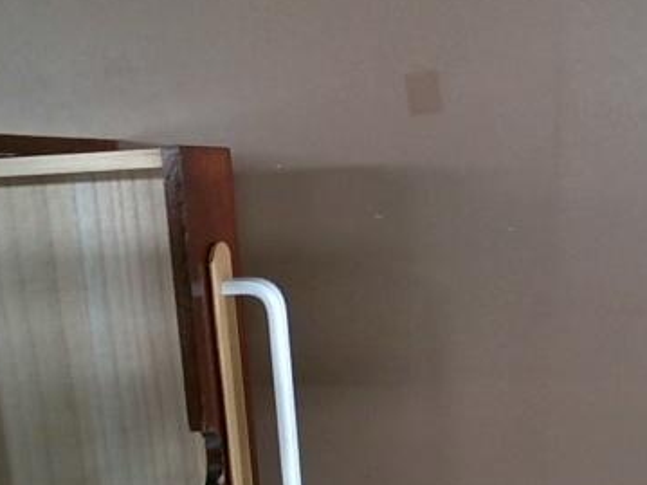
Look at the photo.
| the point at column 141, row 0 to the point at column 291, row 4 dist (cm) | 11 |
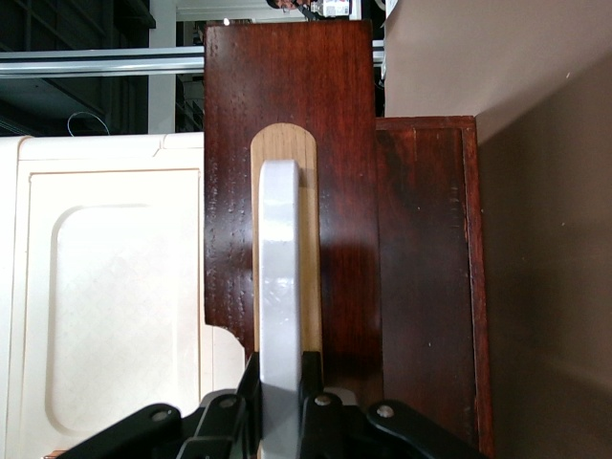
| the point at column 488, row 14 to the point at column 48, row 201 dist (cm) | 40 |
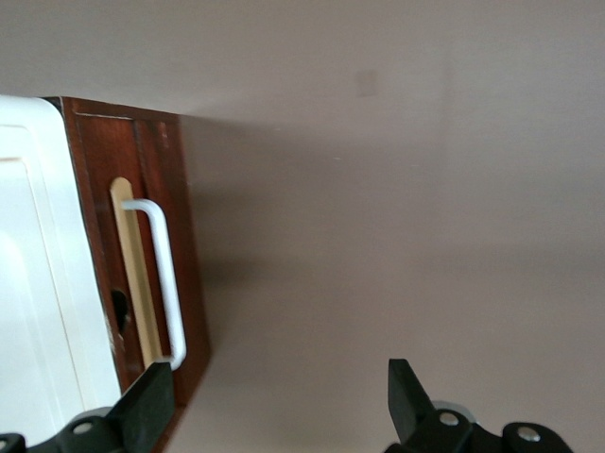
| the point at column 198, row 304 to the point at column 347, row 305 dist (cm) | 20 |
